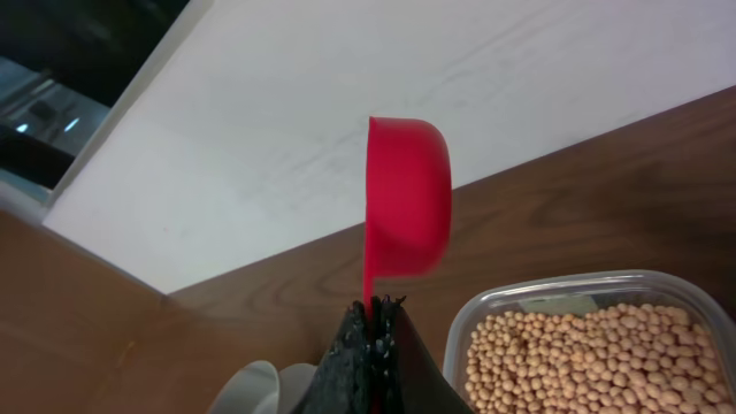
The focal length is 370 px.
The z-distance from the camera to the point at <636, 51> is 34.4 cm.
The depth at the point at <423, 213> is 9.5 cm.
The camera is separated from the point at <113, 335> by 96.8 cm.
